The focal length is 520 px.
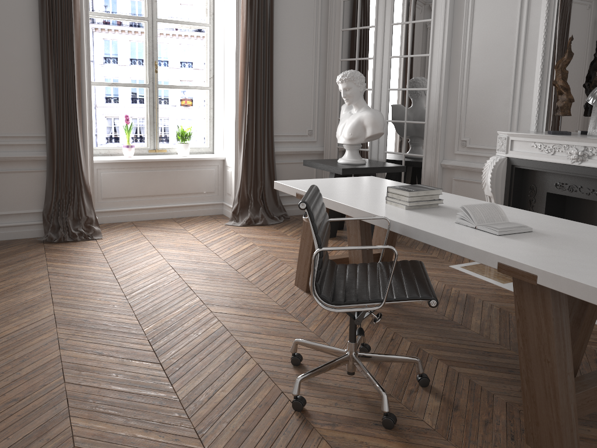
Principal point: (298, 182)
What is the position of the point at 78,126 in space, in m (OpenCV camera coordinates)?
(-2.07, -0.53, 4.86)

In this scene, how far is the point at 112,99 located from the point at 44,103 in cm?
378

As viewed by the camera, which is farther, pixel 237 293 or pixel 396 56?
pixel 396 56

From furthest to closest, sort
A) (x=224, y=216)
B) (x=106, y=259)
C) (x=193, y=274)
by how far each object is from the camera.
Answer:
1. (x=224, y=216)
2. (x=106, y=259)
3. (x=193, y=274)

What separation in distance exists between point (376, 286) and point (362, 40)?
3970 millimetres

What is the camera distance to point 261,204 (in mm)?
5742

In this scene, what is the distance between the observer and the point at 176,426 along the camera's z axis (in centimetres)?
211

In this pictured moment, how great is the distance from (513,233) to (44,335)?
2543 mm

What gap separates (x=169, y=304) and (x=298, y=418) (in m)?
1.47

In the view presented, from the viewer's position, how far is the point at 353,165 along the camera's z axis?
5.01 m

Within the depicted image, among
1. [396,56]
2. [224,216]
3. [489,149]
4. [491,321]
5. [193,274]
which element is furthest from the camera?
[224,216]

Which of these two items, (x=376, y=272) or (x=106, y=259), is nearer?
(x=376, y=272)

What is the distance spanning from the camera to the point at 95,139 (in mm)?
8369

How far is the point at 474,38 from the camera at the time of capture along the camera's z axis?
4.79 meters

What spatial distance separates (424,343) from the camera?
2.92 metres

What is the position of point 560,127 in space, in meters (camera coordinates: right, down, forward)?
(2.13, -0.44, 4.19)

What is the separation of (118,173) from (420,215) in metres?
3.82

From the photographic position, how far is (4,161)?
186 inches

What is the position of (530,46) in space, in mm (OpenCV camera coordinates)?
(1998, -1167, 4432)

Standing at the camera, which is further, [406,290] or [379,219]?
[379,219]

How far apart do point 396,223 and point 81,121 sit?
349cm

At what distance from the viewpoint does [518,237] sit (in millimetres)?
2320

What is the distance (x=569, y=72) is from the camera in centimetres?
410
